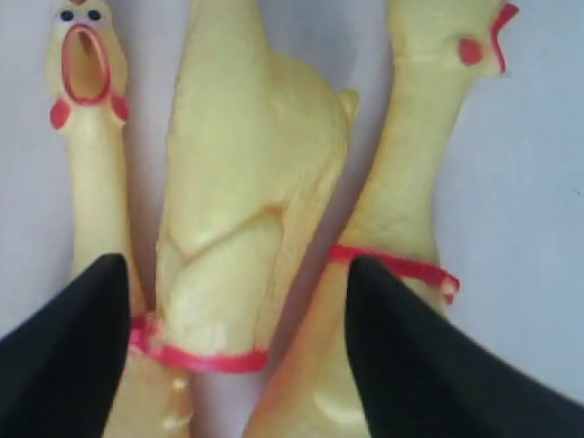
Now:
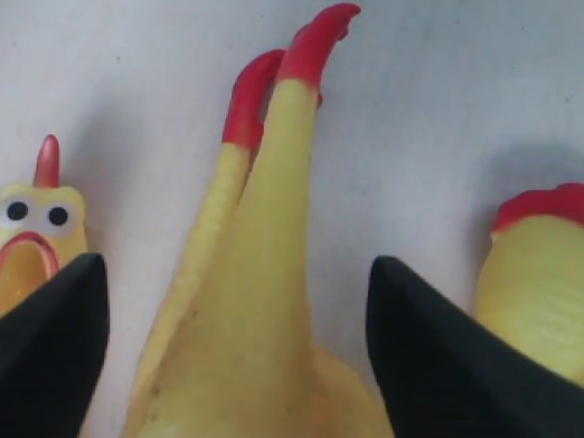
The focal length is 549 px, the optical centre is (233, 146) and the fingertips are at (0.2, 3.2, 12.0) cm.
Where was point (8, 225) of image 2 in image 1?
[64, 24]
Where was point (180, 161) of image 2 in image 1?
out of view
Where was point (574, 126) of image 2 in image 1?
out of view
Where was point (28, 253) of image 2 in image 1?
[82, 37]
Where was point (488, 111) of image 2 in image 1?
out of view
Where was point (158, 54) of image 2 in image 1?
out of view
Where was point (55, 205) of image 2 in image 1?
[90, 9]
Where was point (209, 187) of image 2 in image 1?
out of view
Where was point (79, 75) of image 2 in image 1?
out of view
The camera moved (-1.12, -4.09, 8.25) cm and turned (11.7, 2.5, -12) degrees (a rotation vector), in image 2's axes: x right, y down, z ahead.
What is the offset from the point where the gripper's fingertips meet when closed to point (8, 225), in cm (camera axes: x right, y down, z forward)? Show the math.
Same point in image 1: (64, 24)
Lens distortion: small
With the camera's turn undone = (64, 24) rotated by (-11.7, -2.5, 12) degrees = (60, 102)
Parallax in y = 102 - 225 = -123 px
Pixels from centre = 102 - 146 = -44 px
Depth = (focal length * move down - pixels from centre * move ahead) / parallax = (549 * (-4.09) - (-44) * 8.25) / (-123) = (-2245.41 - (-363)) / (-123) = -1882.41 / (-123) = 15.3 cm
Right of the camera = (x - centre x) * depth / focal length = (8 - 233) * 15.3 / 549 = -6.3 cm
Down from the camera = (y - centre y) * depth / focal length = (225 - 146) * 15.3 / 549 = 2.2 cm
From the fingertips = (right, down, depth) - fingertips = (-6.3, 2.2, 15.3) - (0.2, 3.2, 12.0) = (-6.5, -1.0, 3.3) cm
If I closed now, would that point be between the fingertips? no
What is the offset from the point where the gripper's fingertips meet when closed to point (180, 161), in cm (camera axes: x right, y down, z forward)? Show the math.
Same point in image 1: out of view, so can't triangulate
Depth ~ 21.2 cm
Right of the camera = (x - centre x) * depth / focal length = (180 - 233) * 21.2 / 549 = -2.0 cm
Down from the camera = (y - centre y) * depth / focal length = (161 - 146) * 21.2 / 549 = 0.6 cm
From the fingertips = (right, down, depth) - fingertips = (-2.0, 0.6, 21.2) - (0.2, 3.2, 12.0) = (-2.2, -2.6, 9.2) cm
If I closed now, would that point be between the fingertips? no
